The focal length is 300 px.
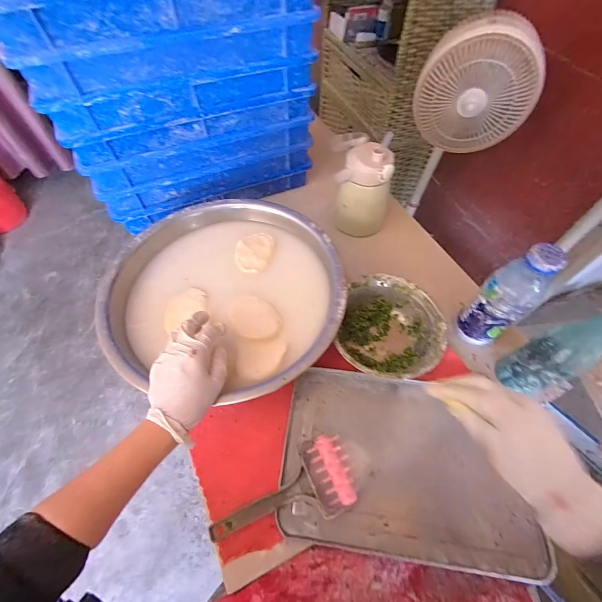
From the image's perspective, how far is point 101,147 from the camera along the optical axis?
0.509 meters

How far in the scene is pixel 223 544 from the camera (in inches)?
15.16

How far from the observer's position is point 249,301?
50.7 cm

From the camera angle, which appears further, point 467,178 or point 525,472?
point 467,178

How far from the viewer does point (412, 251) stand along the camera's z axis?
702 millimetres

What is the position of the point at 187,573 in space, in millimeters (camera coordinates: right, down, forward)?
(-383, 918, 1009)

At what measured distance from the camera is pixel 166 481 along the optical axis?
43.63 inches

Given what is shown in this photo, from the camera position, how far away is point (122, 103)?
478mm

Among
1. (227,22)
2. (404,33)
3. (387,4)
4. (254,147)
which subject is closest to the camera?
(227,22)

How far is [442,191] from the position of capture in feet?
4.130

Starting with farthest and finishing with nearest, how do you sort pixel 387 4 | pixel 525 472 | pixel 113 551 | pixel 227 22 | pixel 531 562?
pixel 387 4, pixel 113 551, pixel 227 22, pixel 531 562, pixel 525 472

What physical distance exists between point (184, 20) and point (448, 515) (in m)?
0.784

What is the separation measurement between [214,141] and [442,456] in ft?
2.216

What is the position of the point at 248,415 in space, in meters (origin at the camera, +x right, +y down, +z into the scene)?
(-0.085, 0.186, 0.485)

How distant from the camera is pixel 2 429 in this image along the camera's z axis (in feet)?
3.958

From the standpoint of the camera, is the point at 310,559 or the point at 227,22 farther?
the point at 227,22

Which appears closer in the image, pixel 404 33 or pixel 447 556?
pixel 447 556

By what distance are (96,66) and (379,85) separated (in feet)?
2.870

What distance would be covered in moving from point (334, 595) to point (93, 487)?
0.296 meters

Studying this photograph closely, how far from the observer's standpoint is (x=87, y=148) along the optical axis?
514 mm

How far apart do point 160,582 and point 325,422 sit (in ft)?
3.290

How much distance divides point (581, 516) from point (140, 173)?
2.426ft

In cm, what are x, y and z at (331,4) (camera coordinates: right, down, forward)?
(11.6, -113.9, 115.2)
